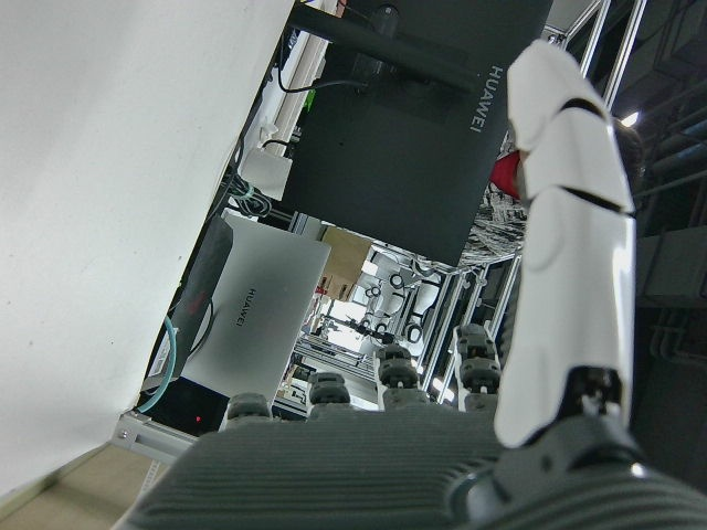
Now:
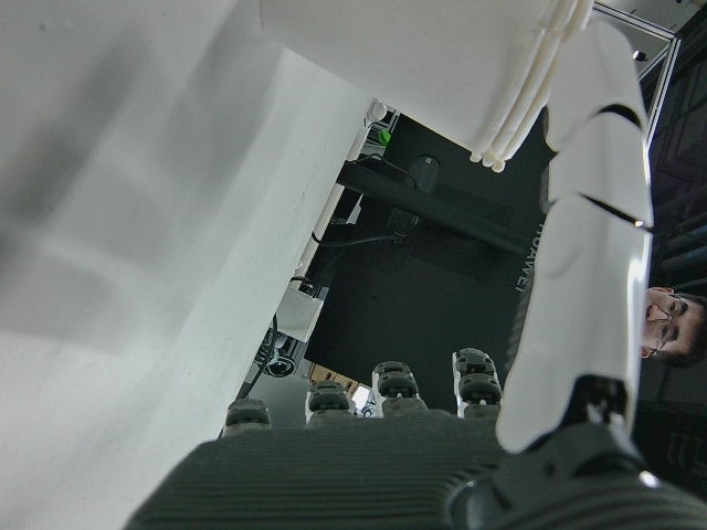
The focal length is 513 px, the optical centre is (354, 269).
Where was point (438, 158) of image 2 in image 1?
[397, 8]
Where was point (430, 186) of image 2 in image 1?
[390, 34]
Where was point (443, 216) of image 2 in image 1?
[399, 55]
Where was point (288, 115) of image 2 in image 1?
out of view
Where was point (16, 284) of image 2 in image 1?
out of view
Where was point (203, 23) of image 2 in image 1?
out of view
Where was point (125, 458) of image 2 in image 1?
[108, 164]
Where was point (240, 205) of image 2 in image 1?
out of view
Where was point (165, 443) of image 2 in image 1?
[144, 185]
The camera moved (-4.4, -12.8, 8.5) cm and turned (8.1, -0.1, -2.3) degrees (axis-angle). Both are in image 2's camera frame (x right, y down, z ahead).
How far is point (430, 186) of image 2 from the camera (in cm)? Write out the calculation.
Same point in image 1: (390, 34)
Lens distortion: small
With the camera's turn undone = (390, 34) rotated by (-8.1, 0.1, 2.3) degrees = (397, 118)
Parallax in y = 118 - 186 = -68 px
Pixels from centre = 118 - 269 = -151 px
Depth = (focal length · move down - pixels from centre · move ahead) / parallax = (513 · (-12.8) - (-151) · 8.5) / (-68) = (-6566.4 - (-1283.5)) / (-68) = -5282.9 / (-68) = 77.7 cm
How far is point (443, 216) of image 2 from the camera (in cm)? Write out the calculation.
Same point in image 1: (399, 55)
Lens distortion: small
With the camera's turn undone = (399, 55) rotated by (-8.1, 0.1, 2.3) degrees = (405, 138)
Parallax in y = 138 - 216 = -78 px
Pixels from centre = 138 - 269 = -131 px
Depth = (focal length · move down - pixels from centre · move ahead) / parallax = (513 · (-12.8) - (-131) · 8.5) / (-78) = (-6566.4 - (-1113.5)) / (-78) = -5452.9 / (-78) = 69.9 cm
